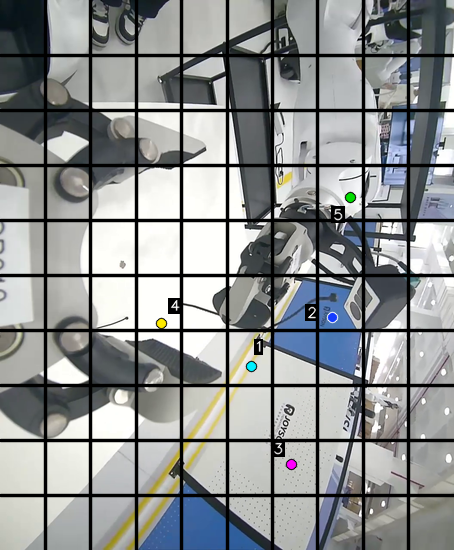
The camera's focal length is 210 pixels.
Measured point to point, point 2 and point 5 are 2101 millimeters apart.
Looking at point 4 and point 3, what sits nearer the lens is point 4.
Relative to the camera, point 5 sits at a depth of 269 millimeters.
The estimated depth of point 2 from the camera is 2089 millimeters.
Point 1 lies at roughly 1863 millimeters from the camera.
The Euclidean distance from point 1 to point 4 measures 1630 millimeters.
